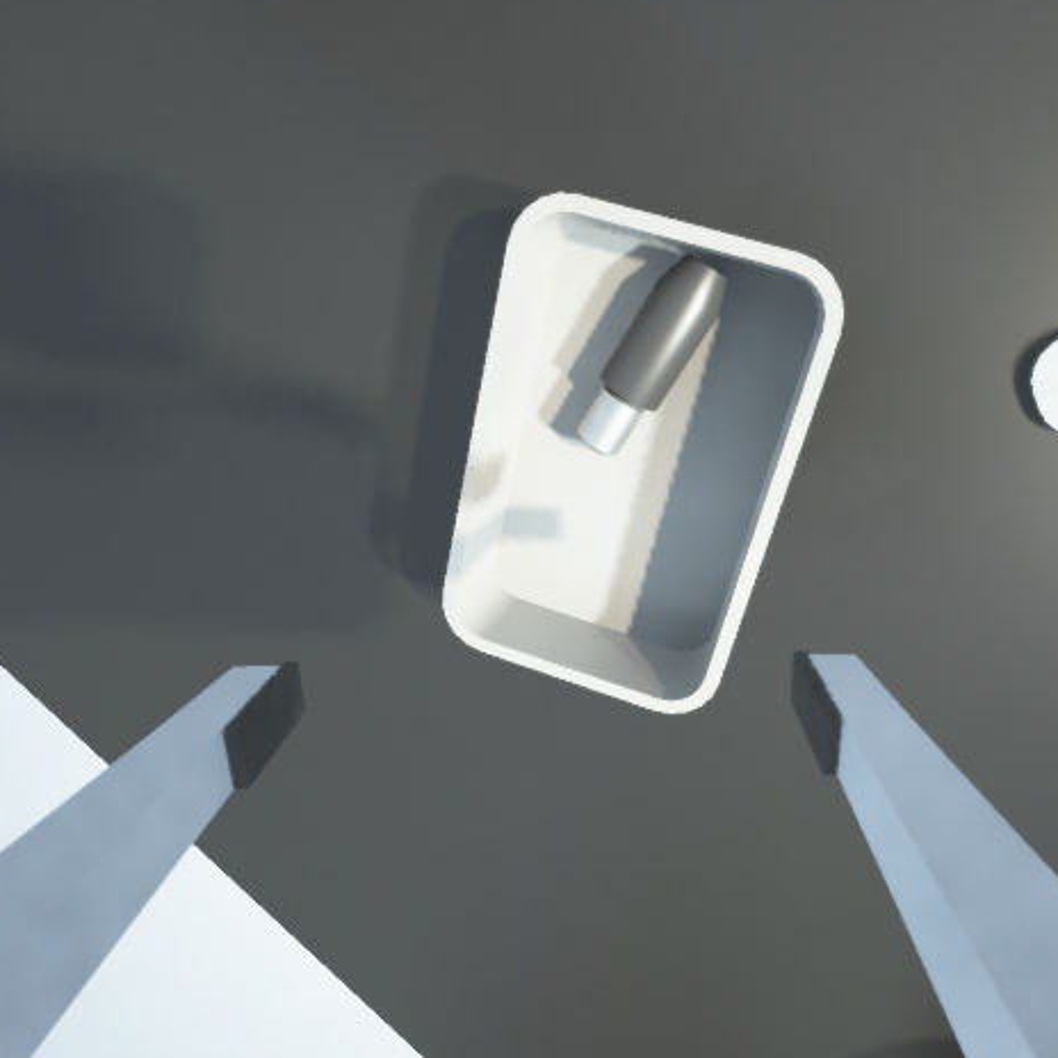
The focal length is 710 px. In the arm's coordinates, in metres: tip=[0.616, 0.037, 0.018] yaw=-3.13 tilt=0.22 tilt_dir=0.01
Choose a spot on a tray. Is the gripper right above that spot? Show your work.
Tray: at (680, 489)
Going straight down, the gripper lands at: (642, 523)
Error right in the image ≈ 0.009 m
Error up in the image ≈ 0.009 m
Image right, in the arm's axes = (cos(yaw), sin(yaw)) = (cos(-3.13), sin(-3.13)) = (-1.000, -0.012)
Image up, in the arm's axes = (-sin(yaw), cos(yaw)) = (0.012, -1.000)
Move = error right * image right + error up * image up = 0.009 * (-1.000, -0.012) + 0.009 * (0.012, -1.000) = (-0.009, -0.009) m
New position = tip + move = (0.616, 0.037) + (-0.009, -0.009) = (0.607, 0.028) m
Length of the move = sqrt((-0.009)^2 + (-0.009)^2) = 0.013 m
Lined up (within 0.02 m)? 0.013 < 0.02, so yes
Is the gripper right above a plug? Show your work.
Plug: at (653, 352)
Going straight down, the gripper lands at: (642, 523)
Error right in the image ≈ 0.005 m
Error up in the image ≈ 0.040 m
Image right, in the arm's axes = (cos(yaw), sin(yaw)) = (cos(-3.13), sin(-3.13)) = (-1.000, -0.012)
Image up, in the arm's axes = (-sin(yaw), cos(yaw)) = (0.012, -1.000)
Move = error right * image right + error up * image up = 0.005 * (-1.000, -0.012) + 0.040 * (0.012, -1.000) = (-0.005, -0.040) m
New position = tip + move = (0.616, 0.037) + (-0.005, -0.040) = (0.611, -0.003) m
Length of the move = sqrt((-0.005)^2 + (-0.040)^2) = 0.040 m
Lined up (within 0.02 m)? 0.040 >= 0.02, so no
